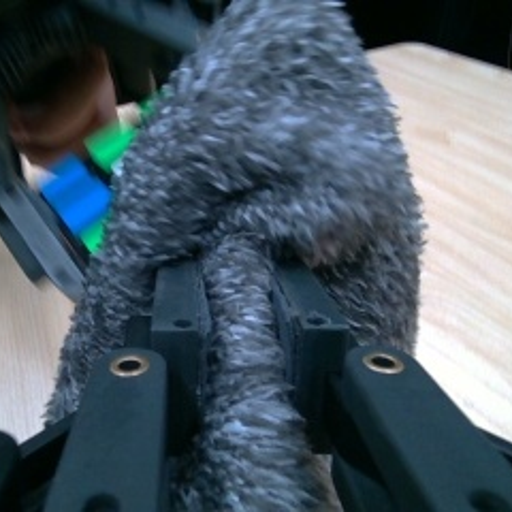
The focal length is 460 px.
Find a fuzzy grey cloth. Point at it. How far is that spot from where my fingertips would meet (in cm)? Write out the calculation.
Where the fingertips would meet: pixel (227, 291), depth ≈ 11.2 cm
Fuzzy grey cloth: pixel (274, 203), depth ≈ 8.9 cm
Forward = object depth - fingertip depth = 8.9 - 11.2 = -2.3 cm
Right of the fingertips ≈ 0.7 cm
Down from the fingertips ≈ -1.9 cm
Total distance = √(forward² + right² + down²) = √((-2.3)² + 0.7² + (-1.9)²) = 3.1 cm
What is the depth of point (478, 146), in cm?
39.0
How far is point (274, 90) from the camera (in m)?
0.088
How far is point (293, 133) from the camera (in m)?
0.086
